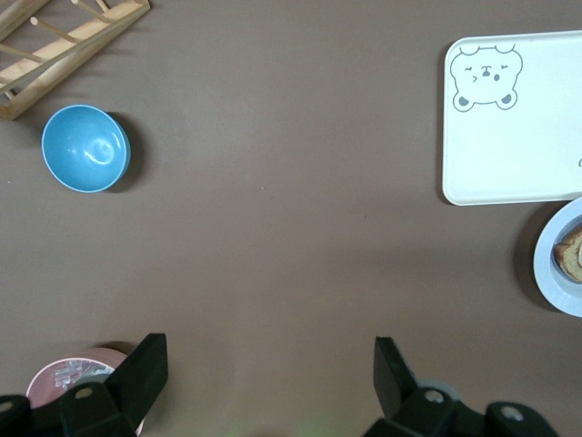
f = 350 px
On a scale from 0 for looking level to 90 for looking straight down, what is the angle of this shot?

81°

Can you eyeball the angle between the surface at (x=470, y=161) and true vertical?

89°

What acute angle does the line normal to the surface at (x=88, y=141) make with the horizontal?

73°

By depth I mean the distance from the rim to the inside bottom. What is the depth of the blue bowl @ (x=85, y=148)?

38 millimeters

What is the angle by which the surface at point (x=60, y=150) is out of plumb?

43°

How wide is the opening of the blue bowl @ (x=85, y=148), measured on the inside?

124 millimeters

